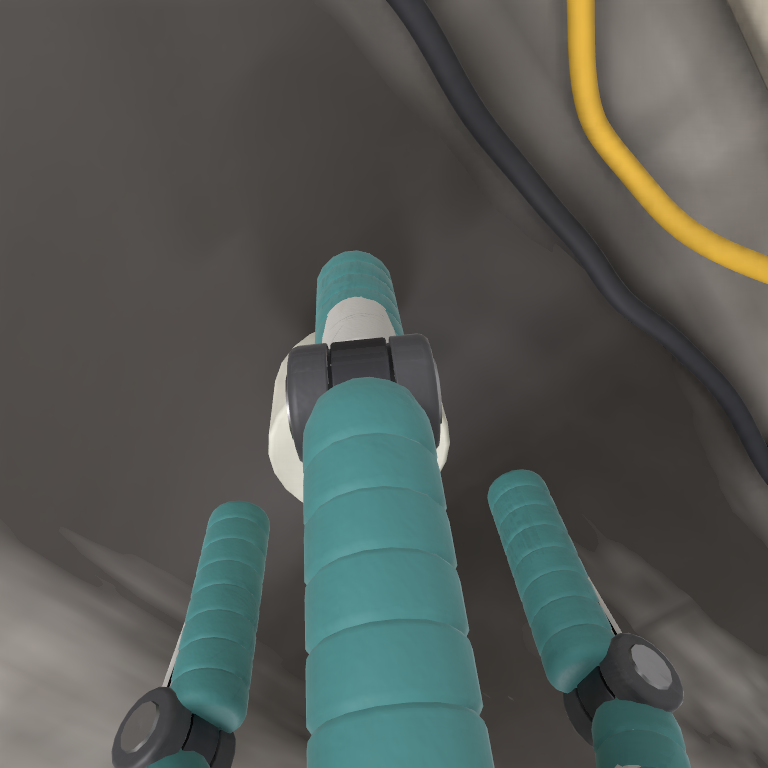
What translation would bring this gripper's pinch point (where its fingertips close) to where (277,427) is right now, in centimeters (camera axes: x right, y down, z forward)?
(-2.1, -0.9, 0.4)

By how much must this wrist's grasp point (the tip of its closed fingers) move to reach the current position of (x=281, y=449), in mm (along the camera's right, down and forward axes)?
(-20, -4, 7)

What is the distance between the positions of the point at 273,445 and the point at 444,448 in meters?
0.037

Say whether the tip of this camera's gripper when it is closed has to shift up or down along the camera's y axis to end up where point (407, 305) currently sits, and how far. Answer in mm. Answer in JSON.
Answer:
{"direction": "up", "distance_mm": 39}

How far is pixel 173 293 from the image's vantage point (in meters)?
0.163

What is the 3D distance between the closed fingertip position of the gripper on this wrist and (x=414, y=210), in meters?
0.066

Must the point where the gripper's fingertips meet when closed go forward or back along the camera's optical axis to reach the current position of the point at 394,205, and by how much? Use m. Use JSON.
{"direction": "forward", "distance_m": 0.025}

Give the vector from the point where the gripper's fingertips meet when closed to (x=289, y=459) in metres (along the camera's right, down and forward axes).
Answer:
(-0.019, -0.001, 0.009)

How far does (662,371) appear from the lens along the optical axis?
0.615 feet

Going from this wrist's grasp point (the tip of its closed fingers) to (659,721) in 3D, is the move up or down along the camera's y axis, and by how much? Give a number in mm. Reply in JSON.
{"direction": "down", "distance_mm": 35}

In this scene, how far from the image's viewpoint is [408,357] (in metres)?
0.069

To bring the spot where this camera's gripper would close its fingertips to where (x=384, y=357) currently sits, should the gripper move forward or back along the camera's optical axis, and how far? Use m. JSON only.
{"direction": "back", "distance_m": 0.063}

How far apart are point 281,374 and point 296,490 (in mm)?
27

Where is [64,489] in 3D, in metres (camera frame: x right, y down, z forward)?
(-0.095, 0.031, 0.192)

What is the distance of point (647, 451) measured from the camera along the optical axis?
0.202 m

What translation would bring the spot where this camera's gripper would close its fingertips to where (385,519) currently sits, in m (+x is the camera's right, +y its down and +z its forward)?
(0.002, -0.006, -0.077)

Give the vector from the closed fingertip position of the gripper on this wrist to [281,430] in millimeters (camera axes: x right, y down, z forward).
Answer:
(-20, -8, 4)

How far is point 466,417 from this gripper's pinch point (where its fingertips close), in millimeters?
65

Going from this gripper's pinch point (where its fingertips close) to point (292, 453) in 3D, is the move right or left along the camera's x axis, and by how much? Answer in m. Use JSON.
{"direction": "left", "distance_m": 0.018}
